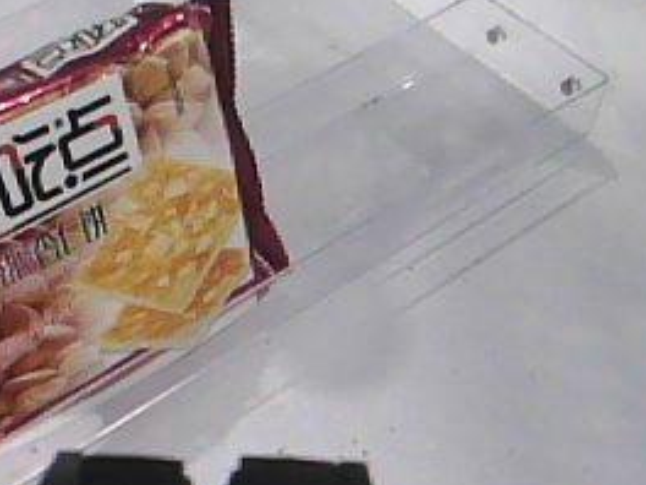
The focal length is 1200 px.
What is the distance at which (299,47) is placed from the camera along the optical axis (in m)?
0.58

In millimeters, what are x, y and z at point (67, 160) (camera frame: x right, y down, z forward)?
(-79, -26, 368)

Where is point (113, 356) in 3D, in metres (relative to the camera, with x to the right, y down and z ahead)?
(-0.073, 0.040, 0.414)

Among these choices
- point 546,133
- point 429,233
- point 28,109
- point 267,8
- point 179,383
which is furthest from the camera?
point 267,8

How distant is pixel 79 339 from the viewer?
1.311 ft

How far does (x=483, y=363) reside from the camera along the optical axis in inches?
18.15

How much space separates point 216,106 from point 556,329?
0.17m

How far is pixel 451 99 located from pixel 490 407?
0.552 ft

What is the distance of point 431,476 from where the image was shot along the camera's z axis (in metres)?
0.43

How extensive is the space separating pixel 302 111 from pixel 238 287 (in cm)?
13.1

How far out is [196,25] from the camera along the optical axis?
38.8 centimetres

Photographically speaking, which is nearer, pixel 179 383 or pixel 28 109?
pixel 28 109

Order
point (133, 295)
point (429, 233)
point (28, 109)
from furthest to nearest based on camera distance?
1. point (429, 233)
2. point (133, 295)
3. point (28, 109)

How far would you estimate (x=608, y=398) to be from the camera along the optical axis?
1.492 feet

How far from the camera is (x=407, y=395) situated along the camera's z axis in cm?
44.9

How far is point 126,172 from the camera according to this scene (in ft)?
1.26

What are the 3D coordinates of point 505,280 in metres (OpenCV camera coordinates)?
(0.073, 0.015, 0.489)

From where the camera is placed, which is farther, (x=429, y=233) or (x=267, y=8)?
(x=267, y=8)

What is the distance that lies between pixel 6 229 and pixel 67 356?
0.190 feet

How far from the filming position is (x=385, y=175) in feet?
1.72

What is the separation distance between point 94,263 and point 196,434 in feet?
0.26

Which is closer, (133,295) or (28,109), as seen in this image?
(28,109)

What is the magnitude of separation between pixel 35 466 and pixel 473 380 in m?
0.17
